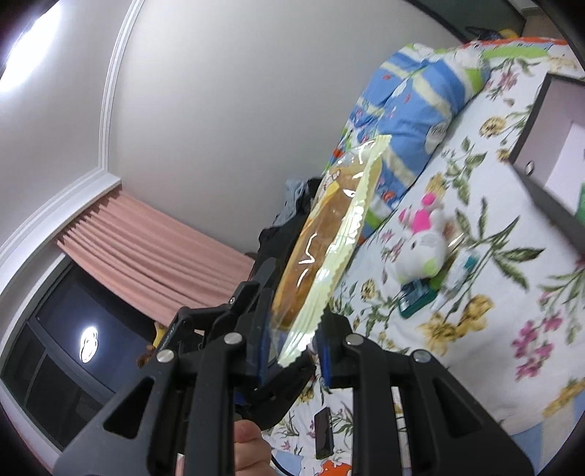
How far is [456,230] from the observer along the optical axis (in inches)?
15.11

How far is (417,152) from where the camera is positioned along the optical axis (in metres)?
0.557

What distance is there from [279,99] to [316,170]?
19.74 inches

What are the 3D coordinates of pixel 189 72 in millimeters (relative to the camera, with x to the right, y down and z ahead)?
(-686, -1090, 1060)

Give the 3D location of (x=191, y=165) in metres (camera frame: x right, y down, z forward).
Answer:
(-0.754, -0.538, 1.474)

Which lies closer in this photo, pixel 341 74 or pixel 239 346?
pixel 239 346

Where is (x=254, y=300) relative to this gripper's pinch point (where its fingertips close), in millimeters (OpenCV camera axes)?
(-26, 4, 10)

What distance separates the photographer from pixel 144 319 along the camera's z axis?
1331 millimetres

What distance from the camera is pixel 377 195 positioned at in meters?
0.709

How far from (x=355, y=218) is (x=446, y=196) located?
52.2cm

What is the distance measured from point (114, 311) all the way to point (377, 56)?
254.0 centimetres

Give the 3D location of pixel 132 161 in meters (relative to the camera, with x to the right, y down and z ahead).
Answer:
(-1.420, -0.674, 1.515)

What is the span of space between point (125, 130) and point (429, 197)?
212.9 centimetres

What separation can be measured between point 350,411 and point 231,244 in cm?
162.1

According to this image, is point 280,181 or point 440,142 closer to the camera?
point 440,142

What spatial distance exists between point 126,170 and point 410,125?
2.173 meters

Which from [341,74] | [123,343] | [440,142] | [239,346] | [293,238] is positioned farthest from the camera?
[123,343]

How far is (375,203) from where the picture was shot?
2.363 feet

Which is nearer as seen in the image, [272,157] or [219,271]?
[272,157]

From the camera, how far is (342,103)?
1.092 m

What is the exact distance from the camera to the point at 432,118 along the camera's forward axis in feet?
1.554

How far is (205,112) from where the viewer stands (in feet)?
4.040

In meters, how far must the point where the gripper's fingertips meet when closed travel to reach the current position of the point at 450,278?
0.353

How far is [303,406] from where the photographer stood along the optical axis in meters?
0.620

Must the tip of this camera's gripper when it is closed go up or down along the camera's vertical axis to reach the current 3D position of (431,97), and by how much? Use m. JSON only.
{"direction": "up", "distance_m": 0.426}

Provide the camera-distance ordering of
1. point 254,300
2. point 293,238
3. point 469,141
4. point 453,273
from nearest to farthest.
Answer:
point 254,300
point 453,273
point 469,141
point 293,238

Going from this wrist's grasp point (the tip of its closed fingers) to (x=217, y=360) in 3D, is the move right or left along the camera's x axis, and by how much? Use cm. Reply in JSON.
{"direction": "left", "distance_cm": 2.7}
